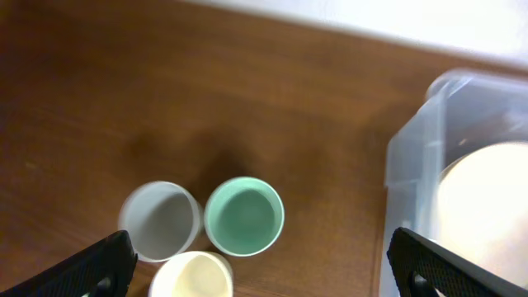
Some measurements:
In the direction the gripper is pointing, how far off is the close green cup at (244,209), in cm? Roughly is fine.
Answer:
about 20 centimetres
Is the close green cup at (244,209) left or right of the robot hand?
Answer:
left
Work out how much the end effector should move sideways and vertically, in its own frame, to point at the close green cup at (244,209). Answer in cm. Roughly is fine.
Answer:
left by 3 centimetres / down by 15 centimetres
